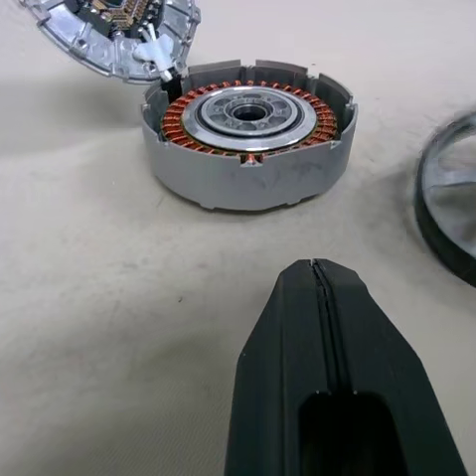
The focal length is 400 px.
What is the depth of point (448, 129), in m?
0.17
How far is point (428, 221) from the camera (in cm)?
14.9
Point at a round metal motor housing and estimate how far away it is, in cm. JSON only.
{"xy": [223, 182], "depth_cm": 14.9}
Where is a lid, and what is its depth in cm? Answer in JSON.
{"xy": [136, 41], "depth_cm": 17.7}
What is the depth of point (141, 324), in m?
0.12
